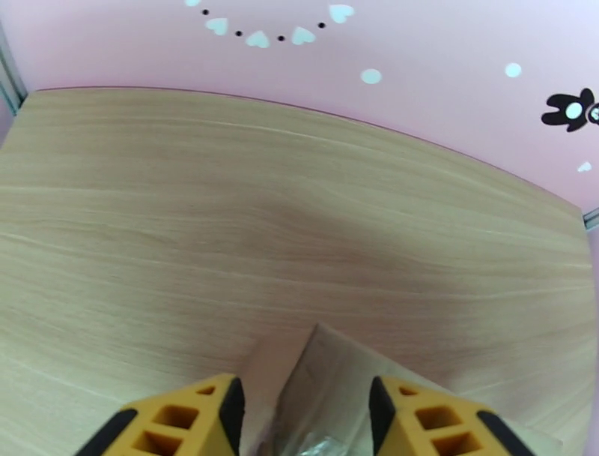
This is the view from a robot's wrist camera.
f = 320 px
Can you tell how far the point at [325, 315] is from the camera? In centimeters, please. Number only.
28.3
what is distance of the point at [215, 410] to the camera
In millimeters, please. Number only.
67
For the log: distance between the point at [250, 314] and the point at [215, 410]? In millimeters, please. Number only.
203
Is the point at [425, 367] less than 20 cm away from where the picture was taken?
No
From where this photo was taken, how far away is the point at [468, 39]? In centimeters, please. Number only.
24.1
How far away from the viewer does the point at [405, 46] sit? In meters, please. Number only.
0.269
